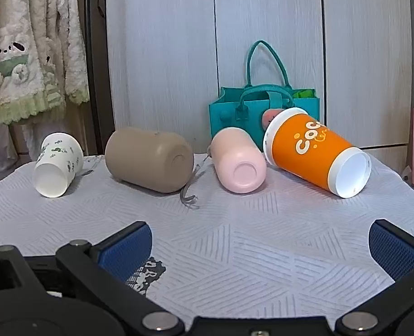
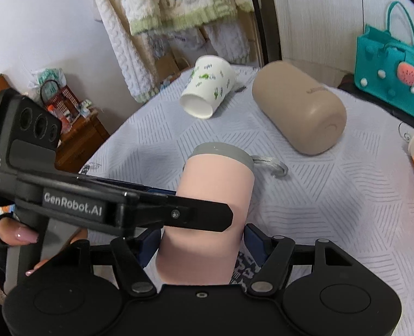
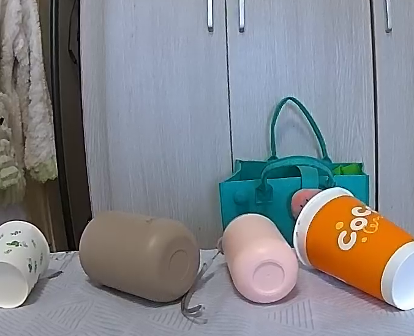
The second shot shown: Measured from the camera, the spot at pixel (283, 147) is 22.3cm away.
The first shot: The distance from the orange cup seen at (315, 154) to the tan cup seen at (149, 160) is 19.3cm.
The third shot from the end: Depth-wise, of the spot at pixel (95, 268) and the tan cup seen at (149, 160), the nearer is the spot at pixel (95, 268).
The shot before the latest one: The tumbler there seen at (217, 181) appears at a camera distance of 12.8cm.
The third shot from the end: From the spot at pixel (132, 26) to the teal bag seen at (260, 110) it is 49.3cm.
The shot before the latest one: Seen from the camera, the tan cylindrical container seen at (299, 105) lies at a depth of 17.4cm.
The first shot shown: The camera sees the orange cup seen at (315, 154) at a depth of 37.3cm.
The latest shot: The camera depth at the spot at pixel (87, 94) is 105.5cm.
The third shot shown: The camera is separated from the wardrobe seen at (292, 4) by 102.4cm.
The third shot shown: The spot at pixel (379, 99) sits 103.9cm from the camera.
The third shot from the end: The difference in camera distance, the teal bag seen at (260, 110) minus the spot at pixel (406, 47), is -13.0cm.
